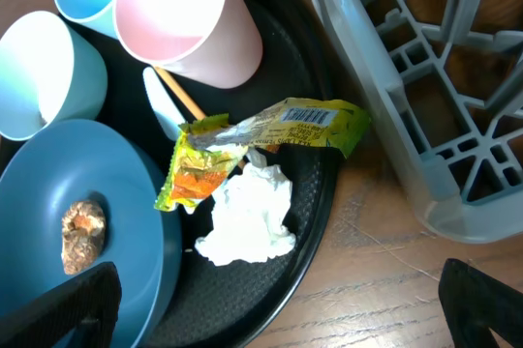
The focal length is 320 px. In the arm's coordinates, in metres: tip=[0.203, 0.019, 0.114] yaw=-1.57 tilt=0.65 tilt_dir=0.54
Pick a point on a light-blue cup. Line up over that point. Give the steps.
Light-blue cup: at (92, 15)
Going straight down, the gripper lands at: (348, 245)
Gap right in the picture ≈ -0.150 m
Gap up in the picture ≈ 0.149 m
Picture right, in the arm's axes = (cos(yaw), sin(yaw)) = (cos(-1.57), sin(-1.57)) = (0.001, -1.000)
Picture up, in the arm's axes = (-sin(yaw), cos(yaw)) = (1.000, 0.001)
Move = gap right × picture right + gap up × picture up = -0.150 × (0.001, -1.000) + 0.149 × (1.000, 0.001) = (0.149, 0.150) m
Goal = tip + move = (0.203, 0.019) + (0.149, 0.150) = (0.352, 0.169) m
Length of the move = √(0.149² + 0.150²) = 0.211 m
Lined up already (within 0.02 m)? 0.211 ≥ 0.02, so no
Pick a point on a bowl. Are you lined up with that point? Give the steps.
Bowl: at (76, 163)
Going straight down, the gripper lands at: (348, 245)
Gap right in the picture ≈ -0.244 m
Gap up in the picture ≈ 0.064 m
Picture right, in the arm's axes = (cos(yaw), sin(yaw)) = (cos(-1.57), sin(-1.57)) = (0.001, -1.000)
Picture up, in the arm's axes = (-sin(yaw), cos(yaw)) = (1.000, 0.001)
Move = gap right × picture right + gap up × picture up = -0.244 × (0.001, -1.000) + 0.064 × (1.000, 0.001) = (0.064, 0.244) m
Goal = tip + move = (0.203, 0.019) + (0.064, 0.244) = (0.267, 0.263) m
Length of the move = √(0.064² + 0.244²) = 0.252 m
Lined up (within 0.02 m)? 0.252 ≥ 0.02, so no
